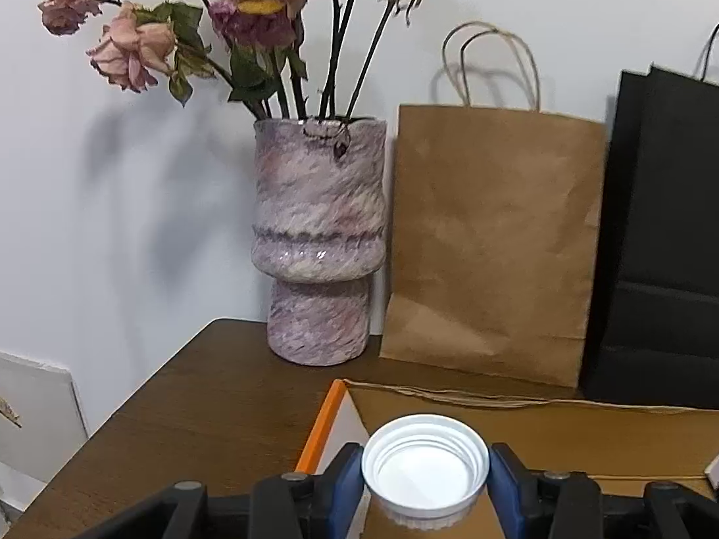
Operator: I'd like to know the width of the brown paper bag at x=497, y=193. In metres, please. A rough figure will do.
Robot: 0.20 metres
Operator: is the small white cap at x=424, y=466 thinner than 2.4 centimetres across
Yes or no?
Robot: No
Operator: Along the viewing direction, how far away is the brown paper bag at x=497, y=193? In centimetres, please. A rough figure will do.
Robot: 45 centimetres
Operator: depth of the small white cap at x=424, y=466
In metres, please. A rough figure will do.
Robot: 0.15 metres
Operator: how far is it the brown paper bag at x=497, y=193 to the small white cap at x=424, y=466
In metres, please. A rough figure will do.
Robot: 0.35 metres
